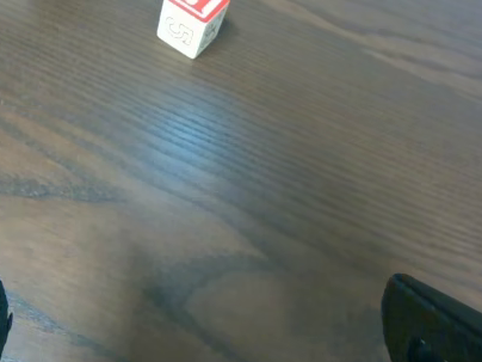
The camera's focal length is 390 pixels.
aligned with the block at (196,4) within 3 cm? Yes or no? No
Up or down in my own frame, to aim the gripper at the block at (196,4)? Up
